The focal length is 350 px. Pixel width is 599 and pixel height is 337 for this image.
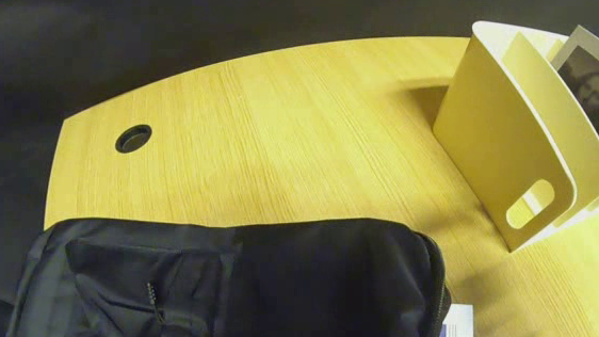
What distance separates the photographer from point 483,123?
338 millimetres

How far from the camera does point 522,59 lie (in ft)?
1.093

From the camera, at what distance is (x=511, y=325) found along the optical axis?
0.868 ft

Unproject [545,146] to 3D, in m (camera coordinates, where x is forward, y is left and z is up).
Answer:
(0.252, -0.214, 0.038)

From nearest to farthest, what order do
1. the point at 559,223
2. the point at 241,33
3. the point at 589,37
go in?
the point at 589,37 < the point at 559,223 < the point at 241,33

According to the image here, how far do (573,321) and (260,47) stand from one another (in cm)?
65.1

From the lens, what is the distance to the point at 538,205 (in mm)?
338

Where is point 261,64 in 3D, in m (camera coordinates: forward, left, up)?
(0.558, 0.070, 0.203)

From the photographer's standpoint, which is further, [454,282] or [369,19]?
[369,19]

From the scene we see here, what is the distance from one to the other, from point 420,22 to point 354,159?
40.5cm

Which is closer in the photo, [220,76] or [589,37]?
[589,37]

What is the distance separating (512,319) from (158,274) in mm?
362

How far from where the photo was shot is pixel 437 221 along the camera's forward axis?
352mm

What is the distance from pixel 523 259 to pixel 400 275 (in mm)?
276

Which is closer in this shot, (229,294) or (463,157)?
(229,294)

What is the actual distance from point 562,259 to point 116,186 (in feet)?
1.908

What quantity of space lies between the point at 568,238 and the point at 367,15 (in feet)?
1.706

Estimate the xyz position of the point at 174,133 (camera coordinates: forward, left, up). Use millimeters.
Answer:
(462, 176, 65)

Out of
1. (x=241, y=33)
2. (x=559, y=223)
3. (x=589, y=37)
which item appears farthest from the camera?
(x=241, y=33)

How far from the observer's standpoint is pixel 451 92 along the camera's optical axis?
15.10 inches

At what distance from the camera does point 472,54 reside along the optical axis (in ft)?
1.060

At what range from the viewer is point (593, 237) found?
33.3 centimetres

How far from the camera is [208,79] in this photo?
54.0cm
